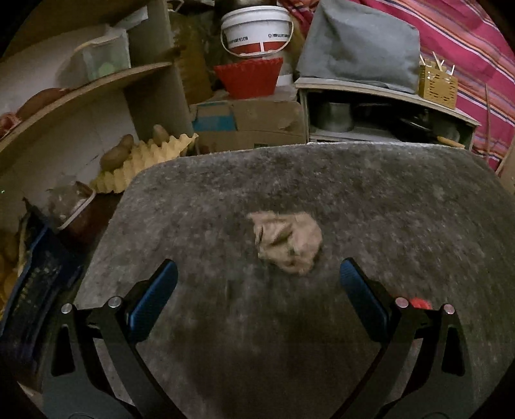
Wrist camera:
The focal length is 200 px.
Q1. I'd like to know the width of the crumpled beige paper wad at 287,240.
A1. approx. 5 cm

Q2. please estimate depth for the egg tray at 145,158
A2. approx. 52 cm

Q3. Guess how far the red basket at 248,77 is from the lens.
A3. approx. 52 cm

Q4. Tell me which of the grey felt-covered table at 402,209 and the crumpled beige paper wad at 287,240 is more distant from the lens.
A4. the grey felt-covered table

